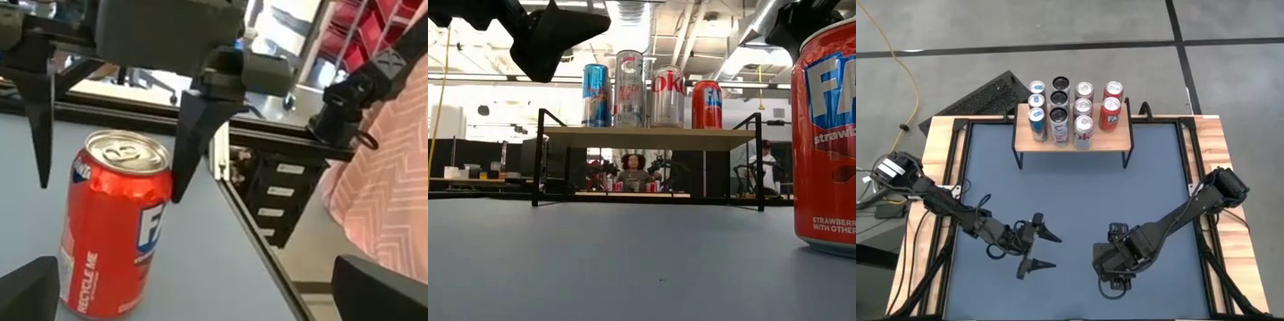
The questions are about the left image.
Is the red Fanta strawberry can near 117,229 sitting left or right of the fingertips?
left
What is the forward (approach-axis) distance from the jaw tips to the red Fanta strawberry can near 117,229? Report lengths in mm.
~143 millimetres
